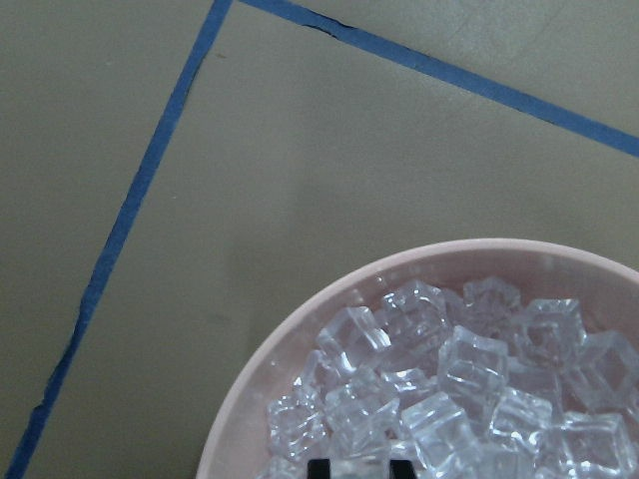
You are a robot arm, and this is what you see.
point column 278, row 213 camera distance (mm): 253
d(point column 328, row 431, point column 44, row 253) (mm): 183
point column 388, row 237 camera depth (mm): 251
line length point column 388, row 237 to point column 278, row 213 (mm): 62
